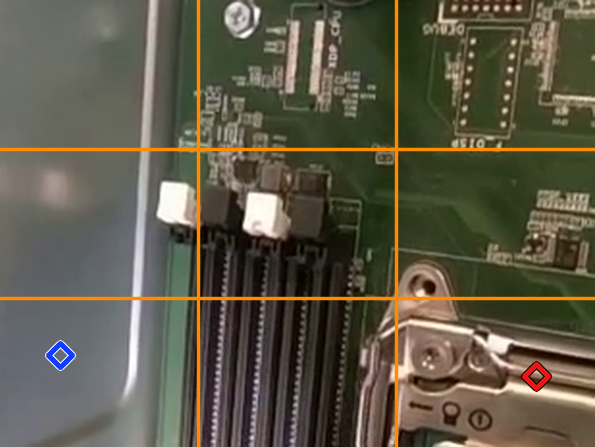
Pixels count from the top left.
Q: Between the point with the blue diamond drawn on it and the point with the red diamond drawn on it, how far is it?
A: About 0.094 m.
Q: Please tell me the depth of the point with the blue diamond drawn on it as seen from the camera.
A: About 0.153 m.
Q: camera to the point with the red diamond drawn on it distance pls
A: About 0.137 m.
